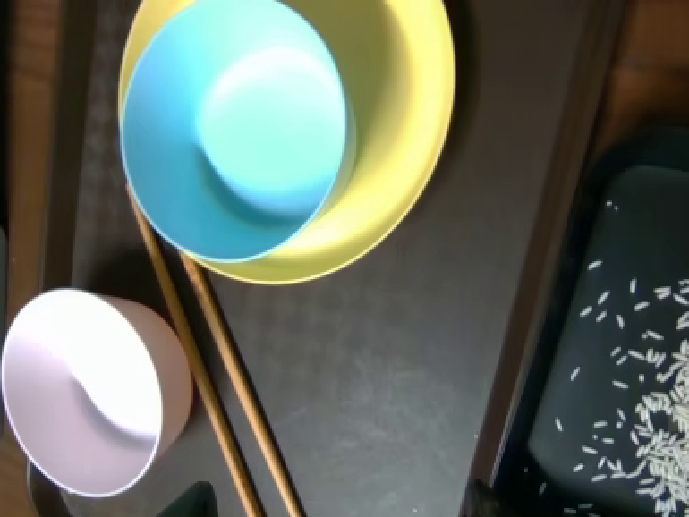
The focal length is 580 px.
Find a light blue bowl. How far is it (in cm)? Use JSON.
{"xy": [233, 135], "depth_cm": 31.3}
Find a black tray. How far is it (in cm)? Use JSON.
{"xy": [679, 190], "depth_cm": 24.2}
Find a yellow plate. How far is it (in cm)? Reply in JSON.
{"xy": [387, 34], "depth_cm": 27.5}
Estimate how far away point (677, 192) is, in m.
0.242
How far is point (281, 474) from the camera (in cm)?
33.1
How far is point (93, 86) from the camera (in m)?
0.348
